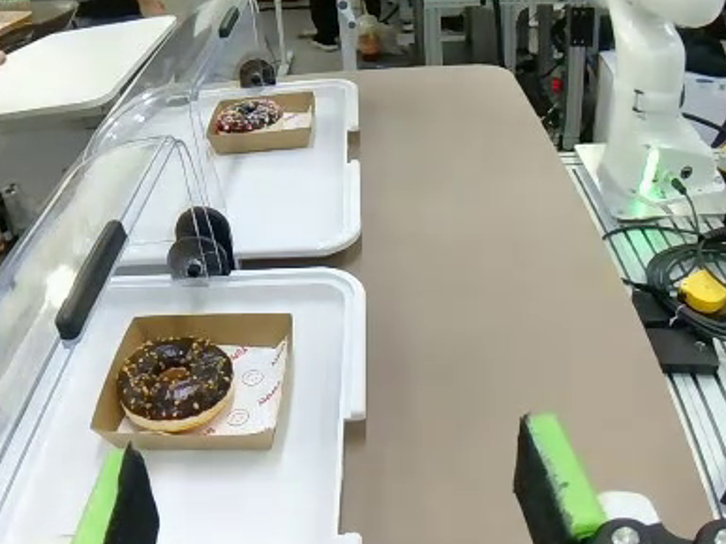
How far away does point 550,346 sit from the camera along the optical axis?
567mm

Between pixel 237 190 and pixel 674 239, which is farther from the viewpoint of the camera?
pixel 674 239

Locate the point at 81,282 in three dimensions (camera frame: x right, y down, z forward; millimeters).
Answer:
(-144, 6, 329)

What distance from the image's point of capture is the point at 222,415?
0.502 meters

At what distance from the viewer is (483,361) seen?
55.9cm

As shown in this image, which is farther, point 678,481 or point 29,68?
point 29,68

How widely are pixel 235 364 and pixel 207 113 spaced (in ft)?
1.667

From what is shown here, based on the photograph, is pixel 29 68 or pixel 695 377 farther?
pixel 29 68

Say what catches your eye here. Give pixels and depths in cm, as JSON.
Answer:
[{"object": "chocolate donut", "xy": [173, 377], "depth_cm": 51.3}]

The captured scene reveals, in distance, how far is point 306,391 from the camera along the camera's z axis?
1.732 ft

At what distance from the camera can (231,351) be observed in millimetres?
561

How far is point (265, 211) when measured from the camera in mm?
746

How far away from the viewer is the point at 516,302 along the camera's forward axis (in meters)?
0.617

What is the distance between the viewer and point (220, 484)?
0.458 metres

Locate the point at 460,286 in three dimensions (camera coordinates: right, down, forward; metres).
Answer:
(0.092, 0.013, 0.638)

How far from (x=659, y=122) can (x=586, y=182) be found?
171mm

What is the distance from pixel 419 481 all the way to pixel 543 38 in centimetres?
278.5

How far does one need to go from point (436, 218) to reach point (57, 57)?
1092 mm
